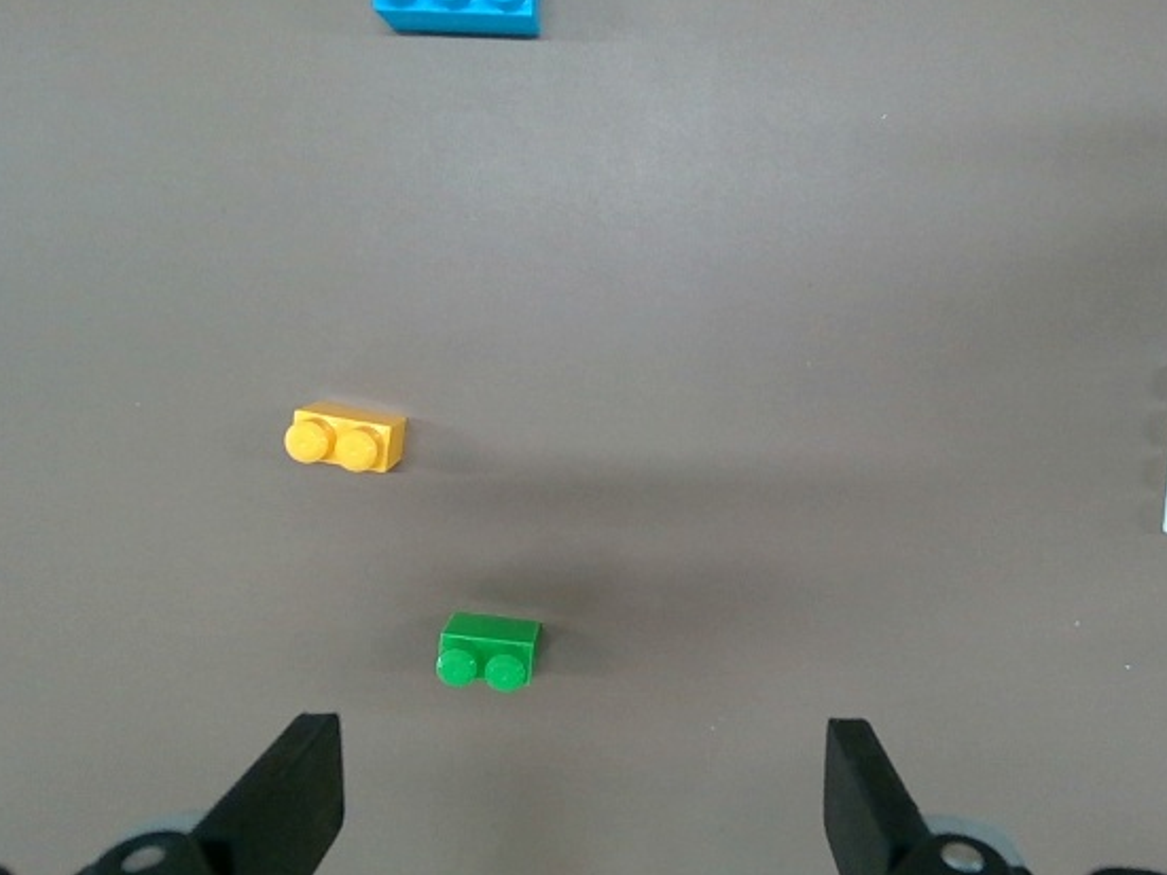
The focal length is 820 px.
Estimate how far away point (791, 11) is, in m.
0.519
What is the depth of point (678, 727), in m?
0.601
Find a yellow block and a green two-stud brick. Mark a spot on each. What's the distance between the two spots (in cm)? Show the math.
Yellow block: at (358, 439), depth ≈ 51.2 cm
Green two-stud brick: at (490, 649), depth ≈ 54.3 cm
Gap across the image ≈ 15.9 cm
Depth gap = 54.3 - 51.2 = 3.1 cm
Straight-line distance = √(gap across the image² + depth gap²) = √(15.9² + 3.1²) = 16.2 cm
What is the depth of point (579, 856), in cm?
61.8
